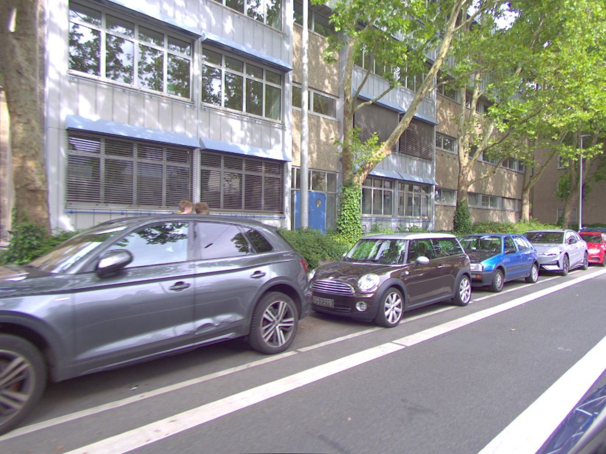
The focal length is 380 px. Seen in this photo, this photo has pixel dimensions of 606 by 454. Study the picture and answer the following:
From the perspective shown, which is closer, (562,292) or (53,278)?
(53,278)

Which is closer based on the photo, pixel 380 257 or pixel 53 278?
pixel 53 278

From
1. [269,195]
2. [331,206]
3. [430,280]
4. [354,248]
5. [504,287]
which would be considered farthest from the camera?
[331,206]

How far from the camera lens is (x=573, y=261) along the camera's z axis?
1328 centimetres

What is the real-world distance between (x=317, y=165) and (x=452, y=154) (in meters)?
14.0

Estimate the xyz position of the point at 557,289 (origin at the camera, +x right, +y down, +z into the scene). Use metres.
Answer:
(6.28, 1.47, 9.61)

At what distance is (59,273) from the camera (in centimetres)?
301

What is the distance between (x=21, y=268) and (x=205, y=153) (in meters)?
11.5

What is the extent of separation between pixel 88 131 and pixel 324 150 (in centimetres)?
1087

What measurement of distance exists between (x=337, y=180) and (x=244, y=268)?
15694 mm

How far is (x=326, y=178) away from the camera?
1892cm

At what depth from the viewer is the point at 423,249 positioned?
753 centimetres

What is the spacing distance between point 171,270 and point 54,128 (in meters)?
9.31

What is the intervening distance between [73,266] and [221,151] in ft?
37.1

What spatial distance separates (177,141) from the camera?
40.4ft

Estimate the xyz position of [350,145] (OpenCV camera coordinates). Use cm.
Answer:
(173, -290, 1390)

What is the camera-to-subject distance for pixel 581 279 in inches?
448

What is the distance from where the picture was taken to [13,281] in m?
2.82

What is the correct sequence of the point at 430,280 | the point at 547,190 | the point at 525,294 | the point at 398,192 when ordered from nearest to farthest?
the point at 430,280 → the point at 525,294 → the point at 398,192 → the point at 547,190

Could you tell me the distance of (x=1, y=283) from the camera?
278 cm

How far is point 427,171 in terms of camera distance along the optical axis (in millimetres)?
24325

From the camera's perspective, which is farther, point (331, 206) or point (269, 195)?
point (331, 206)

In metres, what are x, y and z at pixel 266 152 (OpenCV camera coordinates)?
(-1.50, -2.87, 15.00)
